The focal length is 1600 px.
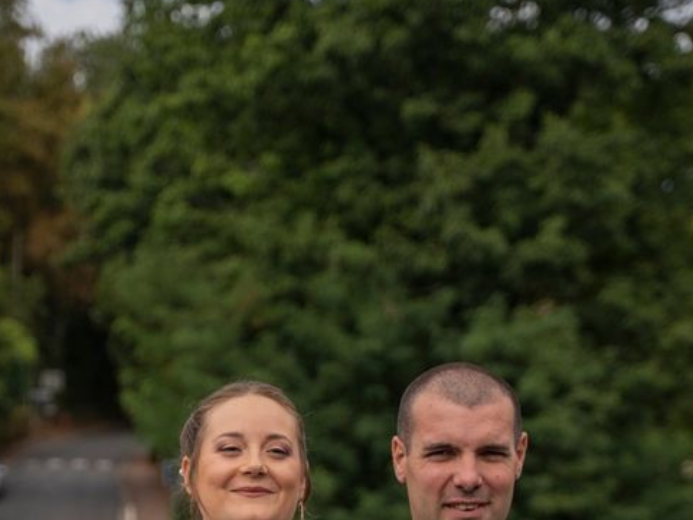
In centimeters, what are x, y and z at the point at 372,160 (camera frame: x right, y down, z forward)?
(36, -137, 2209)

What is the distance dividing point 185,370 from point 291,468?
57.6 feet

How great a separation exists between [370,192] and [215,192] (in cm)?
490

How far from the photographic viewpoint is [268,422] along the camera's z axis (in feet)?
13.9

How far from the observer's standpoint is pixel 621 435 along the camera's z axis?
20.9 metres

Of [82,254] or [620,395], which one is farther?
[82,254]

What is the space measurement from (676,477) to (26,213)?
5602cm

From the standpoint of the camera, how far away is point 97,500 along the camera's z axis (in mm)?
50507

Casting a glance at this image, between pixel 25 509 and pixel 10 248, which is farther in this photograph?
pixel 10 248

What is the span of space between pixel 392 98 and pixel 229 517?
58.6 ft

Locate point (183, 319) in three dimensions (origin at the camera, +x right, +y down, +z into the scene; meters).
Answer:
(-2.35, 0.85, 23.10)

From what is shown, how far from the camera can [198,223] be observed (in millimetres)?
26070

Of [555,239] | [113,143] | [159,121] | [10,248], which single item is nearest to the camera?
[555,239]

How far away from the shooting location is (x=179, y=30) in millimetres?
24076

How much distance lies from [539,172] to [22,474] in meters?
42.3

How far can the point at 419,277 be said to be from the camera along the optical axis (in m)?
21.3

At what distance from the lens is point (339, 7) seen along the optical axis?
21.4m

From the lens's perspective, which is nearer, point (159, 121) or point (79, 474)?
point (159, 121)

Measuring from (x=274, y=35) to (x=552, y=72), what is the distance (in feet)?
12.1

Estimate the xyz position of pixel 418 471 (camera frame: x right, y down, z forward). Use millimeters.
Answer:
(154, 453, 3431)

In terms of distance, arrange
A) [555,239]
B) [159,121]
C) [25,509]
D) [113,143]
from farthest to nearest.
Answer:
[25,509], [113,143], [159,121], [555,239]

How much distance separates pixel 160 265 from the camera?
2611 cm

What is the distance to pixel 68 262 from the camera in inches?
1456
